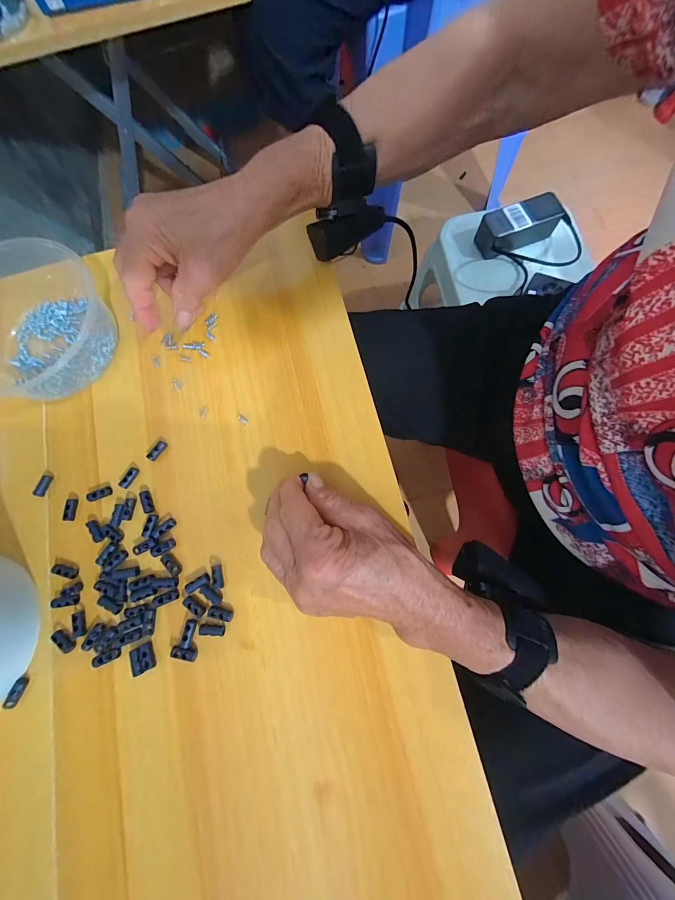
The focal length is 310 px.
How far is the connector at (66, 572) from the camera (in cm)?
24.9
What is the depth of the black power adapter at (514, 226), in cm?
54.9
